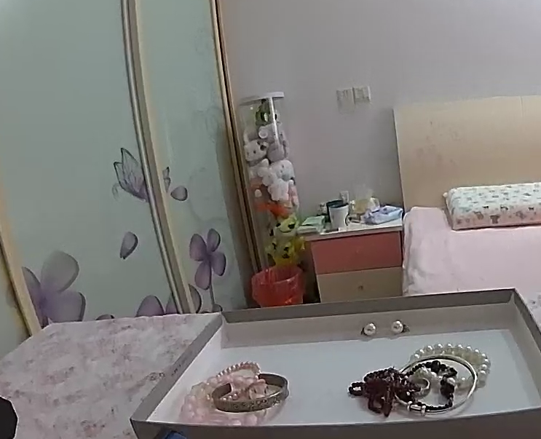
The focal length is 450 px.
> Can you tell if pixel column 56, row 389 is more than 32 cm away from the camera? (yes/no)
yes
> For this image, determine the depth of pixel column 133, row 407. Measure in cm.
That's 39.4 cm.
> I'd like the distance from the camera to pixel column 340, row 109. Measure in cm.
It's roughly 231.1 cm from the lens.
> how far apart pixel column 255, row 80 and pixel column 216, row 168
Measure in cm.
Somewhere around 55.6 cm.
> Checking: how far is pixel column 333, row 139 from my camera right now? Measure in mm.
Its depth is about 2355 mm.
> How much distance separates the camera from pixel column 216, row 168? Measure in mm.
Depth: 2265 mm.
